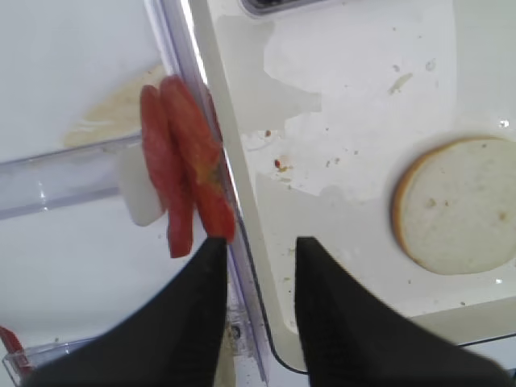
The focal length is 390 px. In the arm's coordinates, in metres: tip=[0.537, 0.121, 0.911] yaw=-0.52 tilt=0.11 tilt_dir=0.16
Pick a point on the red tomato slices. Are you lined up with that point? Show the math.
Red tomato slices: at (189, 161)
Going straight down, the gripper lands at: (241, 158)
Error right in the picture ≈ -0.027 m
Error up in the picture ≈ 0.010 m
Picture right, in the arm's axes = (cos(yaw), sin(yaw)) = (cos(-0.52), sin(-0.52)) = (0.868, -0.497)
Picture up, in the arm's axes = (-sin(yaw), cos(yaw)) = (0.497, 0.868)
Move = error right * picture right + error up * picture up = -0.027 * (0.868, -0.497) + 0.010 * (0.497, 0.868) = (-0.018, 0.022) m
Goal = tip + move = (0.537, 0.121) + (-0.018, 0.022) = (0.519, 0.143) m
Length of the move = sqrt((-0.018)^2 + 0.022^2) = 0.028 m
Lined up (within 0.02 m)? 0.028 >= 0.02, so no
